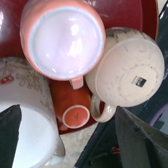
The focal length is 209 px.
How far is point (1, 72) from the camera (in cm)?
23.3
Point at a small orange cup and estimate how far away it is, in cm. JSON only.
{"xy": [74, 108], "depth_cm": 27.3}
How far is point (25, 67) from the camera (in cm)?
25.7
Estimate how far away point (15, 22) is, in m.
0.262
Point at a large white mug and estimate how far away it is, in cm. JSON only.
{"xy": [16, 83], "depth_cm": 21.5}
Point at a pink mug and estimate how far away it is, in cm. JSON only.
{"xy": [63, 35], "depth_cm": 18.9}
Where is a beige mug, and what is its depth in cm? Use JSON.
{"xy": [127, 71], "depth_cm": 22.6}
